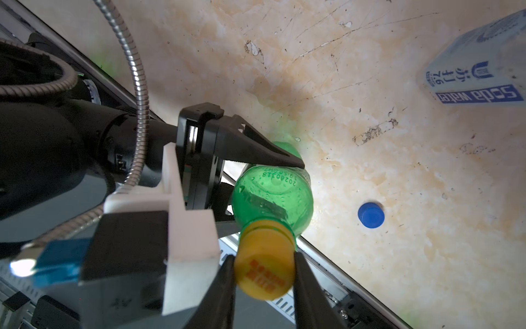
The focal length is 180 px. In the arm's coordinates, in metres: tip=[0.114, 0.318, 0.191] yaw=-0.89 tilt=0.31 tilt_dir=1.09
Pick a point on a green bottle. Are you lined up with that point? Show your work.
Green bottle: pixel (272, 202)
Going straight down, the gripper lands at: (265, 267)
Gap right in the image ≈ 0.001 m
Gap up in the image ≈ 0.019 m
Image right, in the arm's axes = (cos(yaw), sin(yaw)) = (cos(-0.89), sin(-0.89)) = (0.629, -0.777)
Image up, in the arm's axes = (-sin(yaw), cos(yaw)) = (0.777, 0.629)
Move = gap right × image right + gap up × image up = 0.001 × (0.629, -0.777) + 0.019 × (0.777, 0.629) = (0.015, 0.011) m
Target = tip + move = (0.114, 0.318) + (0.015, 0.011) = (0.129, 0.329) m
Length of the move = √(0.015² + 0.011²) = 0.019 m
Lined up (within 0.02 m)? 0.019 < 0.02, so yes
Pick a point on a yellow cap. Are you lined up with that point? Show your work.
Yellow cap: pixel (263, 263)
Going straight down, the gripper lands at: (265, 267)
Gap right in the image ≈ 0.001 m
Gap up in the image ≈ 0.012 m
Image right, in the arm's axes = (cos(yaw), sin(yaw)) = (cos(-0.89), sin(-0.89)) = (0.629, -0.777)
Image up, in the arm's axes = (-sin(yaw), cos(yaw)) = (0.777, 0.629)
Move = gap right × image right + gap up × image up = 0.001 × (0.629, -0.777) + 0.012 × (0.777, 0.629) = (0.010, 0.007) m
Target = tip + move = (0.114, 0.318) + (0.010, 0.007) = (0.124, 0.325) m
Length of the move = √(0.010² + 0.007²) = 0.012 m
Lined up (within 0.02 m)? 0.012 < 0.02, so yes
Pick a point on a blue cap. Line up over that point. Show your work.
Blue cap: pixel (371, 216)
Going straight down, the gripper lands at: (265, 267)
Gap right in the image ≈ 0.128 m
Gap up in the image ≈ -0.050 m, after correcting for the viewing angle (in raw pixels, the point is above the landing spot)
Image right, in the arm's axes = (cos(yaw), sin(yaw)) = (cos(-0.89), sin(-0.89)) = (0.629, -0.777)
Image up, in the arm's axes = (-sin(yaw), cos(yaw)) = (0.777, 0.629)
Move = gap right × image right + gap up × image up = 0.128 × (0.629, -0.777) + (-0.050) × (0.777, 0.629) = (0.042, -0.131) m
Target = tip + move = (0.114, 0.318) + (0.042, -0.131) = (0.156, 0.187) m
Length of the move = √(0.042² + (-0.131)²) = 0.138 m
Lined up to begin with (within 0.02 m)? 0.138 ≥ 0.02, so no
